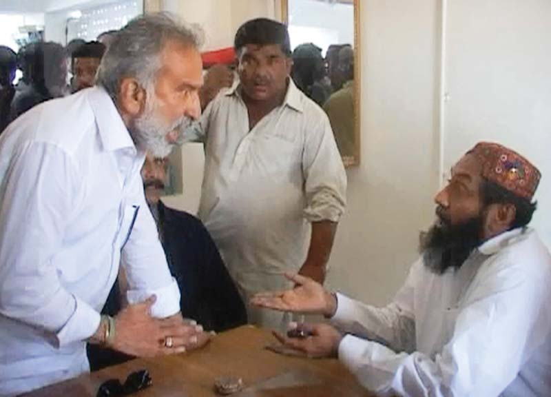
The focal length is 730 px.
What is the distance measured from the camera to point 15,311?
60.1 inches

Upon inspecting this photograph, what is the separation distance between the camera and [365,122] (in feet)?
10.8

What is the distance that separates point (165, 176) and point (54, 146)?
1583mm

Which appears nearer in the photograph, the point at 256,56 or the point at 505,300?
the point at 505,300

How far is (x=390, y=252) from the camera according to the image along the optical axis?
3277 millimetres

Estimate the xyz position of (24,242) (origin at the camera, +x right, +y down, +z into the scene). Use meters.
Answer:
(-0.51, 0.09, 1.48)

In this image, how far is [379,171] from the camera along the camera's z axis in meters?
3.24

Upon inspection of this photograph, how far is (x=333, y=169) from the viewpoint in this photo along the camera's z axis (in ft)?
8.72

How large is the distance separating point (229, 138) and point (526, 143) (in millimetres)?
1111

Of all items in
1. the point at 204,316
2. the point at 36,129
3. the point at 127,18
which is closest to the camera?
the point at 36,129

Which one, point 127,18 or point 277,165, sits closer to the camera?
point 277,165

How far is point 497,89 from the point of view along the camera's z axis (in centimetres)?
277

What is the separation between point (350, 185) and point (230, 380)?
183cm

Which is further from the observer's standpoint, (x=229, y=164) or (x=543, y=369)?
(x=229, y=164)

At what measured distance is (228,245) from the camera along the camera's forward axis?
2789 mm

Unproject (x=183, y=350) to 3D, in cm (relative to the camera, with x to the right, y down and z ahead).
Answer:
(-24, 39, 187)

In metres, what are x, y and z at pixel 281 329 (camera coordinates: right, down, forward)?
(0.02, 0.49, 2.70)

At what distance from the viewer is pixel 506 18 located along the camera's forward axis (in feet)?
8.92

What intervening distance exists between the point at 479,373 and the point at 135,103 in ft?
3.15

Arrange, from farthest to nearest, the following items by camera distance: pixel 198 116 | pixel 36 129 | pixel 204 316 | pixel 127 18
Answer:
1. pixel 127 18
2. pixel 204 316
3. pixel 198 116
4. pixel 36 129

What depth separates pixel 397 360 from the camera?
64.4 inches

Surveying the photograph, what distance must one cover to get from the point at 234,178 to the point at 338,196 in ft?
1.31

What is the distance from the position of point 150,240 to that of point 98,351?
1.65 feet
